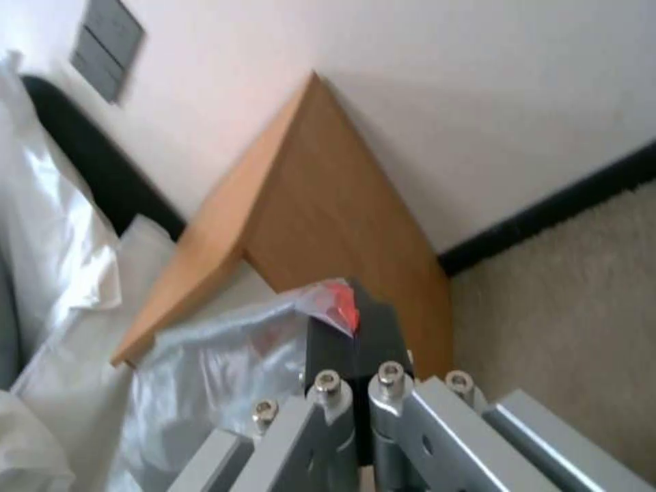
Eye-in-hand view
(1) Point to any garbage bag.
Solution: (335,304)
